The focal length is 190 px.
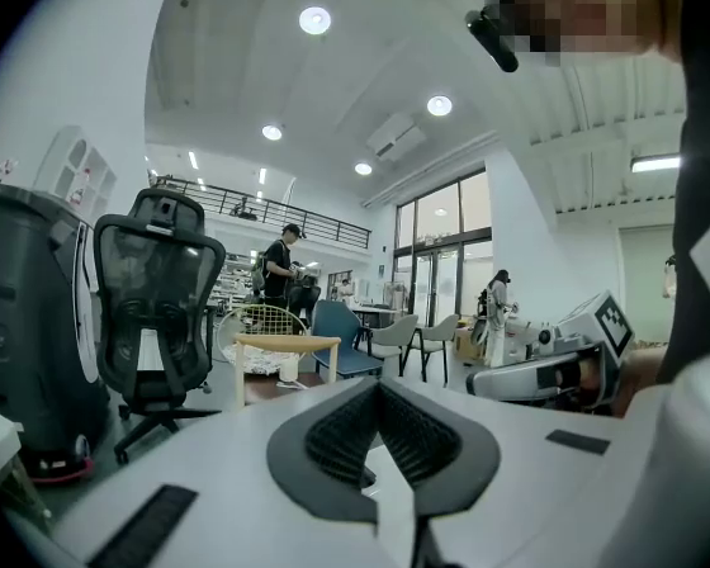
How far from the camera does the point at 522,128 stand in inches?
39.85

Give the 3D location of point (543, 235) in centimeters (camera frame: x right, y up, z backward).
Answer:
(318.2, 84.4, -233.4)

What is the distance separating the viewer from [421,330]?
1.734 m

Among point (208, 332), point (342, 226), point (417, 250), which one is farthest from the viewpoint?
point (342, 226)

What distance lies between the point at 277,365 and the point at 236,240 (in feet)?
17.825

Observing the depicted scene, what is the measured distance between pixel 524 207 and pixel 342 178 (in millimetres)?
5642

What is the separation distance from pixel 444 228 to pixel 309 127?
4.688m

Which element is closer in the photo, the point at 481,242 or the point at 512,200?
the point at 512,200

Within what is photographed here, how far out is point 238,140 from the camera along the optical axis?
4.407m

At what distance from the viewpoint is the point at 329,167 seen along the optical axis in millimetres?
5867

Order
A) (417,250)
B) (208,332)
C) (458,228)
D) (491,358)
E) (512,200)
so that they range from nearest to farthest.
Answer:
1. (208,332)
2. (491,358)
3. (512,200)
4. (458,228)
5. (417,250)

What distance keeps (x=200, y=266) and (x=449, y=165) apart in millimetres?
5751

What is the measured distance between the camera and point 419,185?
203.08 inches

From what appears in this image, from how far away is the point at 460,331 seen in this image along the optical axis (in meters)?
3.051

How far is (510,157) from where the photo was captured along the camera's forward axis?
2862 mm

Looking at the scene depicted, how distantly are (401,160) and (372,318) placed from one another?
5.408 m

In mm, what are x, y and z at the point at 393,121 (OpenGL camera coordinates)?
(849, 3952, -3735)

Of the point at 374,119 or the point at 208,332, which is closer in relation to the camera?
the point at 208,332

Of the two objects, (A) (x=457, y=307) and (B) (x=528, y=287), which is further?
(A) (x=457, y=307)

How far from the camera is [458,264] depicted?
4236mm

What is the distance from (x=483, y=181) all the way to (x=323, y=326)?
4.987 meters

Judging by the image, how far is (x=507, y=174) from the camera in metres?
2.936

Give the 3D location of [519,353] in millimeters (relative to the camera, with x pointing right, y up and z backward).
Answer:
(2590, -1125, -2332)
